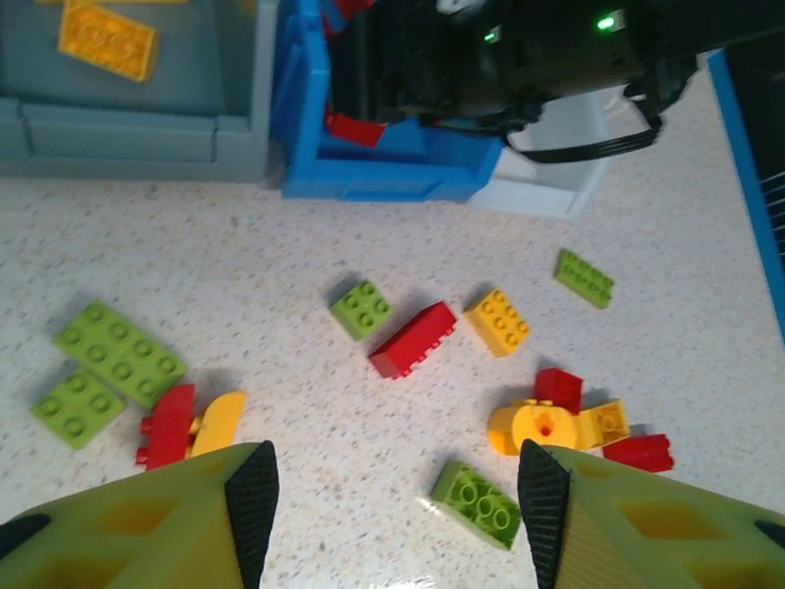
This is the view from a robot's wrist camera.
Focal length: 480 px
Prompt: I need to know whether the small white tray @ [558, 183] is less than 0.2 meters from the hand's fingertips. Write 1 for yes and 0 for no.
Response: 0

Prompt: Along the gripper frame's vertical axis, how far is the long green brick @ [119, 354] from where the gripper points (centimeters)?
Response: It's 7.7 centimeters down in the gripper's frame.

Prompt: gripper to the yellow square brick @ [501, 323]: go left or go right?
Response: Right for the yellow square brick @ [501, 323].

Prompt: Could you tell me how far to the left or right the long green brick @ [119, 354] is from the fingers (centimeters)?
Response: Just about 15.6 centimeters left.

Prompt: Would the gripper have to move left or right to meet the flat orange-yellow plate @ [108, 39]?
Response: The answer is left.

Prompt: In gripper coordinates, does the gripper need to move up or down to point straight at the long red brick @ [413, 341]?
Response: The gripper should go down.

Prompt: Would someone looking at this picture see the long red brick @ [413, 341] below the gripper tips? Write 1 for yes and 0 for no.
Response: 0.

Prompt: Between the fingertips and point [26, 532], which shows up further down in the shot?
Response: In the shot, point [26, 532] appears further down.

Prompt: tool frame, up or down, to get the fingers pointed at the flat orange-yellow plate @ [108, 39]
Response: It's up in the gripper's frame.

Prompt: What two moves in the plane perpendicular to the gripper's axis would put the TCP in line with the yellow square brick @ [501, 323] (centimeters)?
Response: Move 8.1 centimeters right and 12.2 centimeters down.

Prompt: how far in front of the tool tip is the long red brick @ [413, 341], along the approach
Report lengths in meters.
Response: 0.214 meters.

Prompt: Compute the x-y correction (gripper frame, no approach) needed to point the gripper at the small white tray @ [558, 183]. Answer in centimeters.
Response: It's 14.5 centimeters right and 3.6 centimeters down.

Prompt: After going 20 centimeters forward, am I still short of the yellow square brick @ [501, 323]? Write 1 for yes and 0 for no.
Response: 1

